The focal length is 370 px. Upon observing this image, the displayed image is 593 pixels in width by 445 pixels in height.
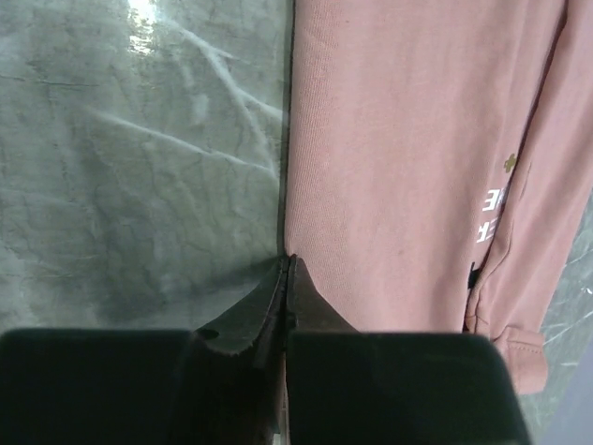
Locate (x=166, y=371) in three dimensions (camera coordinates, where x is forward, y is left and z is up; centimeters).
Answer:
(3.2, 1.1, -1.3)

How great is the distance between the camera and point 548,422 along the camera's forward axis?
1.579 feet

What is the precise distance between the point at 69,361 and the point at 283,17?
113mm

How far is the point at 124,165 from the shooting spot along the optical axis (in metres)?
0.108

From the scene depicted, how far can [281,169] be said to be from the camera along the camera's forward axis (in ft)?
0.441

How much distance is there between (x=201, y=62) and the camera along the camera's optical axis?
4.23 inches

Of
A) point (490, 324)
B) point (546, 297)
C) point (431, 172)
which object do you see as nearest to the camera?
point (431, 172)

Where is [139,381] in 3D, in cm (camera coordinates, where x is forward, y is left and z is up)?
(3.2, 1.3, -1.4)

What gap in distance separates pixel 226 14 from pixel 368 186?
0.270 feet

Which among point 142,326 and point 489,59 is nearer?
point 142,326

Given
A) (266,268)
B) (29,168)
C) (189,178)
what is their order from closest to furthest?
(29,168)
(189,178)
(266,268)

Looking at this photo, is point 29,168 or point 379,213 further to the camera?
point 379,213

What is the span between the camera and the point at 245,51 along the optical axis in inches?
4.43

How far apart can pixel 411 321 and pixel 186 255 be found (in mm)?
134

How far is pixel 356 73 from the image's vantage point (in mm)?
130

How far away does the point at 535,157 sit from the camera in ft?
0.675

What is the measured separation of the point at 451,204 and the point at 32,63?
171 mm

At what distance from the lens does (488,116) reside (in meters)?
0.169

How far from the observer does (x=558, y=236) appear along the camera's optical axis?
25.0 cm

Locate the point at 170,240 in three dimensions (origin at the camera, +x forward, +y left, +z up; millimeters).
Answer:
(123, 42, -6)

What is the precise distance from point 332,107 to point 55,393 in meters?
0.117

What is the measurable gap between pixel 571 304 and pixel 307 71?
0.378 metres

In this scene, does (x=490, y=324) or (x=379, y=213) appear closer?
(x=379, y=213)
